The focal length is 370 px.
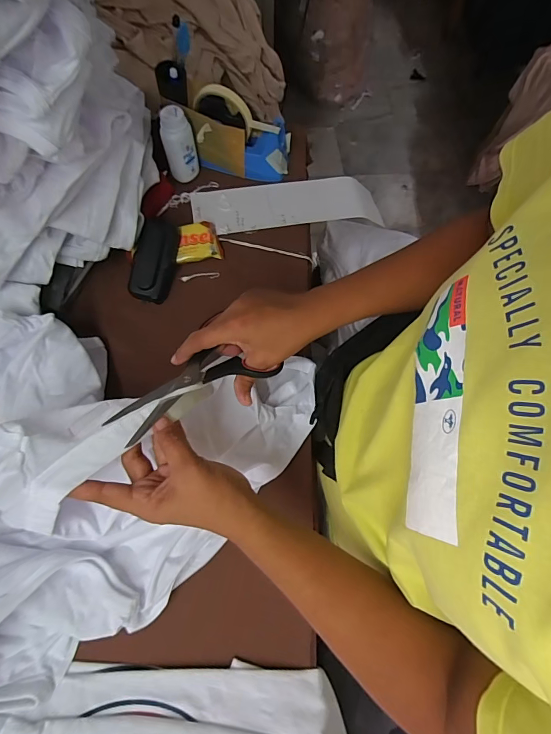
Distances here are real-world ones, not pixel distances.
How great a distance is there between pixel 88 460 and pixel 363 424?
9.18 inches

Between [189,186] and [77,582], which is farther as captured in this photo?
[189,186]

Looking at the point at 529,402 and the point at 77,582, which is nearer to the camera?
the point at 529,402

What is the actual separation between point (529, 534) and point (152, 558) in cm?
37.7

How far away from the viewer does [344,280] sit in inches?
14.79

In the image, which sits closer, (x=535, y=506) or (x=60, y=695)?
(x=535, y=506)

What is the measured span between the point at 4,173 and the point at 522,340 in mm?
428

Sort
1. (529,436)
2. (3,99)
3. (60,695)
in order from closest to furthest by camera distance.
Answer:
(529,436) → (3,99) → (60,695)

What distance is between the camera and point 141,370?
495mm

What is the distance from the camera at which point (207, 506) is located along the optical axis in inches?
11.58

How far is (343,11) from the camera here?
1.334 metres

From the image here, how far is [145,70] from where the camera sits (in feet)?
1.831

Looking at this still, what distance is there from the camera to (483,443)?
0.185 m

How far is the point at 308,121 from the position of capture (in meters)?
1.647

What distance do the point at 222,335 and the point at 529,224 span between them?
0.242m

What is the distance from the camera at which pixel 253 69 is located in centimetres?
67.2

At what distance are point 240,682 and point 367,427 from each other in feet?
0.944

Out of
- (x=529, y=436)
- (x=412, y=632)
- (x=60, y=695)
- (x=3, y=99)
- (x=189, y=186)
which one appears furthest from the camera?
(x=189, y=186)

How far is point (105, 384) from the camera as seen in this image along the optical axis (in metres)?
0.473

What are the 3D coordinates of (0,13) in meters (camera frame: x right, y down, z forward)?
(-0.185, -0.238, 0.249)

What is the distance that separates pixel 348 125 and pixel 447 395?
1886mm

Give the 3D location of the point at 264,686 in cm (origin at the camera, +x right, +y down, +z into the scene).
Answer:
(-1.1, 31.7, 37.5)

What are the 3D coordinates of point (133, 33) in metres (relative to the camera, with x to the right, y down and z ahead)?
(-0.206, -0.483, 0.534)
